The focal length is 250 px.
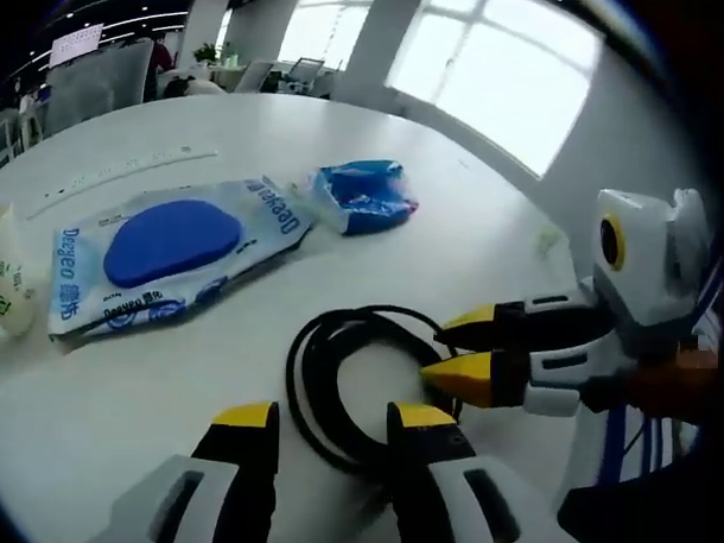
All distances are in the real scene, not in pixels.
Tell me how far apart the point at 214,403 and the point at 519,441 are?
233 mm

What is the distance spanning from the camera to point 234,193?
201 mm

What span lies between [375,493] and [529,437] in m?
0.16

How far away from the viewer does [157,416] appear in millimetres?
84

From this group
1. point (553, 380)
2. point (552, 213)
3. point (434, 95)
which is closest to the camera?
point (553, 380)

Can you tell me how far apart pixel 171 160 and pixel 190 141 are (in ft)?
0.22

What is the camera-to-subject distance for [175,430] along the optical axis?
85mm

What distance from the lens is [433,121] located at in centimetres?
196.5

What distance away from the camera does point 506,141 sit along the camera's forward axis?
5.393 feet

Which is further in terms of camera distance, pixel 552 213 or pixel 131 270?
pixel 552 213

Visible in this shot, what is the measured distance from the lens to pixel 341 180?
0.24 m

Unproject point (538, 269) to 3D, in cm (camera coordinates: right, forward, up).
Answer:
(32.7, 38.4, 0.9)

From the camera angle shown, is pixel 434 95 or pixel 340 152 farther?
pixel 434 95

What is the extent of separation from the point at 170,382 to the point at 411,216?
0.28 m

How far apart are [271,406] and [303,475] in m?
0.05

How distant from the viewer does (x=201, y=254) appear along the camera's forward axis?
0.473 feet

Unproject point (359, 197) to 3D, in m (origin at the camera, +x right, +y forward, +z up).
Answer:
(-0.003, 0.251, 0.075)

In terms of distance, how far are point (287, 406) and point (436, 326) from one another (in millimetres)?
121

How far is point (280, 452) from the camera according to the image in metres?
0.10

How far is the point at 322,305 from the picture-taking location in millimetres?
165

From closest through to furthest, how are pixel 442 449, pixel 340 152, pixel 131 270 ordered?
pixel 442 449, pixel 131 270, pixel 340 152

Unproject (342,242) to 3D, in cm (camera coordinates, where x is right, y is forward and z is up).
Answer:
(-1.6, 21.1, 2.4)

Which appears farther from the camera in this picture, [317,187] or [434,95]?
[434,95]
